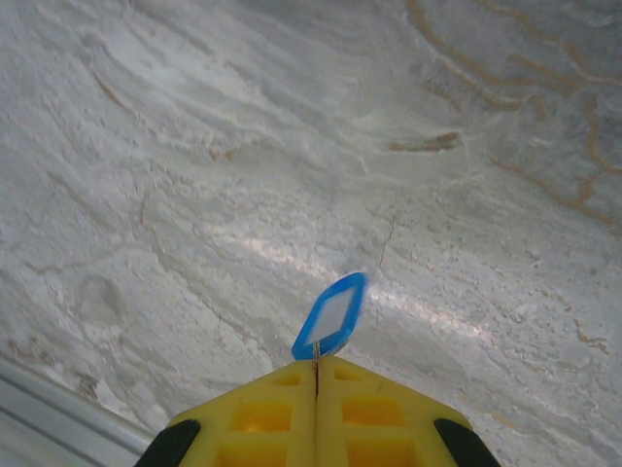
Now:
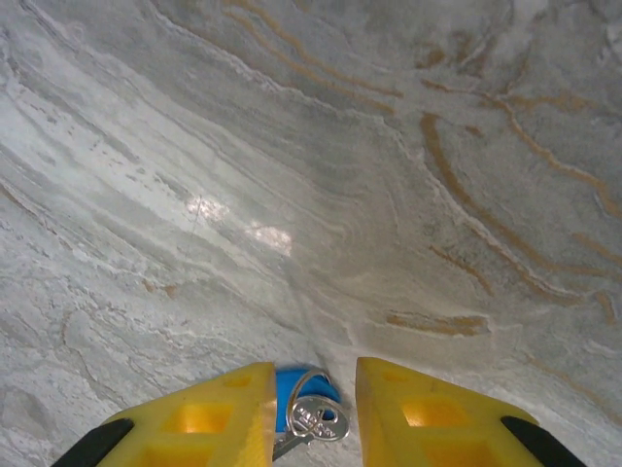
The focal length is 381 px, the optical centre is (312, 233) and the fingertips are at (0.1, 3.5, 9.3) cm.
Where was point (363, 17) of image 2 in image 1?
out of view
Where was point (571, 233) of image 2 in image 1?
[508, 55]
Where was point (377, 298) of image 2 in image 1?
[382, 130]
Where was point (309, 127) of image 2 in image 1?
[331, 8]
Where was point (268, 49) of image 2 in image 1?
out of view
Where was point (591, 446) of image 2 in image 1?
[546, 229]
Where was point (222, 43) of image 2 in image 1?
out of view
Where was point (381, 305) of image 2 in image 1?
[385, 136]
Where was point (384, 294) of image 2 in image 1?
[386, 126]
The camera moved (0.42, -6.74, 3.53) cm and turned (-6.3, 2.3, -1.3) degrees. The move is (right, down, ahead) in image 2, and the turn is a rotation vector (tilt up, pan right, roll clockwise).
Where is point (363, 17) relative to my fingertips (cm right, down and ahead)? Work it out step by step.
In image 1: out of view, so can't triangulate
Depth by eye ~ 7.5 cm
Right of the camera = (x - centre x) * depth / focal length = (363 - 312) * 7.5 / 381 = 1.0 cm
Down from the camera = (y - centre y) * depth / focal length = (17 - 233) * 7.5 / 381 = -4.3 cm
From the fingertips = (right, down, depth) - fingertips = (1.0, -4.3, 7.5) - (0.1, 3.5, 9.3) = (0.9, -7.8, -1.8) cm
Would the fingertips close on that exact spot? no
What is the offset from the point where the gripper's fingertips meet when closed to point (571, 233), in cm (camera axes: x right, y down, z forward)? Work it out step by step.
In image 1: (508, 55)
Lens distortion: small
Corrected for the turn = (508, 55) rotated by (6.3, -2.3, 1.3) degrees = (504, 10)
Parallax in y = 10 - 233 = -223 px
Pixels from centre = 10 - 233 = -223 px
Depth = (focal length * move down - pixels from centre * move ahead) / parallax = (381 * (-6.74) - (-223) * 3.53) / (-223) = (-2567.94 - (-787.19)) / (-223) = -1780.75 / (-223) = 8.0 cm
Right of the camera = (x - centre x) * depth / focal length = (571 - 312) * 8.0 / 381 = 5.4 cm
Down from the camera = (y - centre y) * depth / focal length = (233 - 233) * 8.0 / 381 = 0.0 cm
From the fingertips = (right, down, depth) - fingertips = (5.4, 0.0, 8.0) - (0.1, 3.5, 9.3) = (5.3, -3.5, -1.3) cm
Would the fingertips close on that exact spot? no
